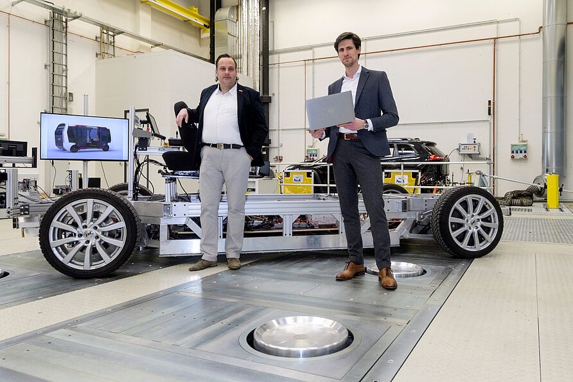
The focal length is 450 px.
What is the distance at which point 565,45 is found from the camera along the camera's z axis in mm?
10688

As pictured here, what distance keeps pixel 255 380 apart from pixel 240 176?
194cm

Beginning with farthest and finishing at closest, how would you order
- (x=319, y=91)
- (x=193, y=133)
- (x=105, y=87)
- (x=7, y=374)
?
(x=319, y=91), (x=105, y=87), (x=193, y=133), (x=7, y=374)

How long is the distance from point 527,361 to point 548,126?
11.0 meters

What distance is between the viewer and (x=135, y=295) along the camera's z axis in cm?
257

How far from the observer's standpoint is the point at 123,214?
302cm

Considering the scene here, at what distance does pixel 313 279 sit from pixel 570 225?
4.56m

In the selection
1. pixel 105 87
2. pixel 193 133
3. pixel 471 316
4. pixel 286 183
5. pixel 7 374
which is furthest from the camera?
pixel 105 87

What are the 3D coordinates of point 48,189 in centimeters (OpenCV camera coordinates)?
(-504, -4, 952)

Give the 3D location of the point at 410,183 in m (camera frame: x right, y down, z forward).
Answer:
(2.32, -0.14, 8.45)

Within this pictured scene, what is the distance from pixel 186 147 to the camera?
3.68 meters

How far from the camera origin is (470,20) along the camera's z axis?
12.0 metres

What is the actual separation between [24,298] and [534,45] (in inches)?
497

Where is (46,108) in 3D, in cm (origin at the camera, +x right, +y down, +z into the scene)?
(-533, -184, 998)

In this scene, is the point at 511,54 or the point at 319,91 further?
the point at 319,91

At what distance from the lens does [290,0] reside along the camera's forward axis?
14344mm

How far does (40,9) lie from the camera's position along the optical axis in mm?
9852

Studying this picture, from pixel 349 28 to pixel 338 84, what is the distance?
11503mm

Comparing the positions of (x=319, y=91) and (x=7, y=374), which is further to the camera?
(x=319, y=91)

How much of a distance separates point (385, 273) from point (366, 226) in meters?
0.95

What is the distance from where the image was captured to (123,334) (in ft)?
6.30

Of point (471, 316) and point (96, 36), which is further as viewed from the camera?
point (96, 36)

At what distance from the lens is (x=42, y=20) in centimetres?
991
